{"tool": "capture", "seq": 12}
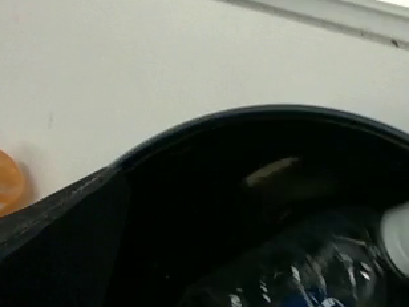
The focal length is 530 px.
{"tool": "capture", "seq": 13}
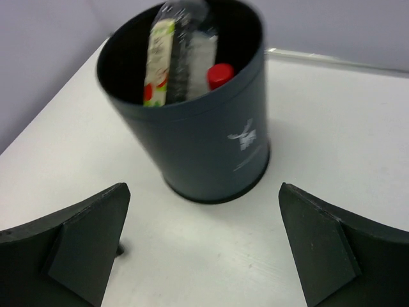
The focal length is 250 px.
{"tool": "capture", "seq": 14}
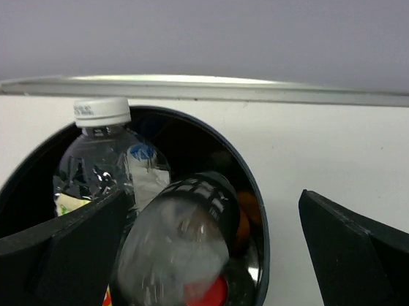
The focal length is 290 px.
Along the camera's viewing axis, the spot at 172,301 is 18 centimeters out.
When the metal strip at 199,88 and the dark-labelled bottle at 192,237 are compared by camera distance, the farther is the metal strip.
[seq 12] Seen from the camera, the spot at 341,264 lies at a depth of 28 centimeters.
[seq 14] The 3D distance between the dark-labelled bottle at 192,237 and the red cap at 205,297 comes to 4 centimeters.
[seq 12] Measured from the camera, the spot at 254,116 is 23 centimeters away.
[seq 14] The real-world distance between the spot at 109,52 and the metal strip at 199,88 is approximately 18 centimeters.
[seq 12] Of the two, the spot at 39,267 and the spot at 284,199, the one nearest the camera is the spot at 39,267.
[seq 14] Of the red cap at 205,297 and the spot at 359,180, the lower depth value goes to the red cap at 205,297.
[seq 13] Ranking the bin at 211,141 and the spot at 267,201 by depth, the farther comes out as the spot at 267,201.
